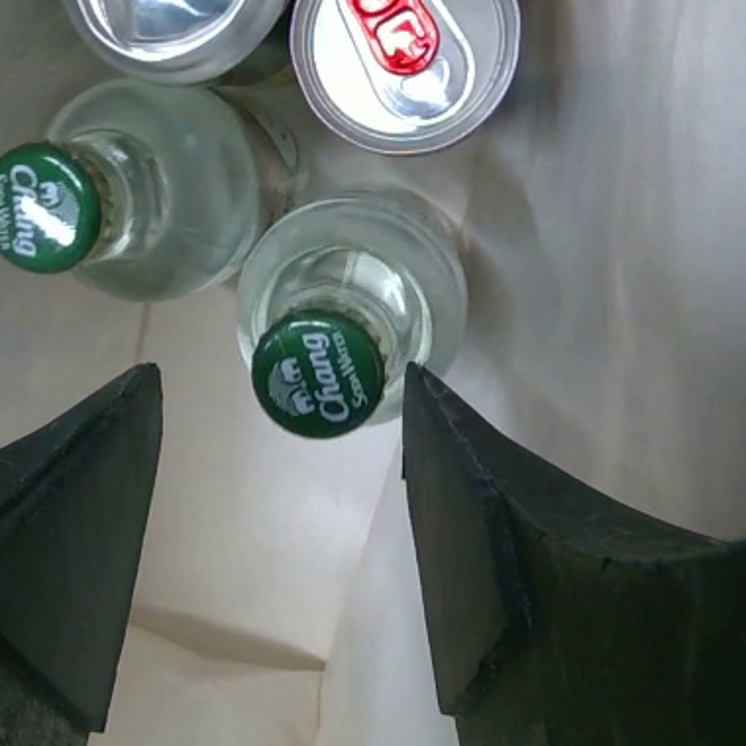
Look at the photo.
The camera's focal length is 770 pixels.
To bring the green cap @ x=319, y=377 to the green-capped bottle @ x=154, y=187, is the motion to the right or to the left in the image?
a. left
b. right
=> a
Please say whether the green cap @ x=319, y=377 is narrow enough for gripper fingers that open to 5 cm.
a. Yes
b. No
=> a
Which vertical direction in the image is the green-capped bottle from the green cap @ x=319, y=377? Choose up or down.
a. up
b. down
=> a
